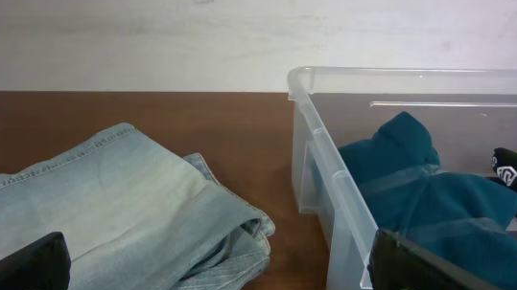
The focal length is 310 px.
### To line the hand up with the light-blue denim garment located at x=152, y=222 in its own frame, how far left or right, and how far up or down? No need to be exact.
The gripper should go 0.07 m to the left and 0.13 m down.

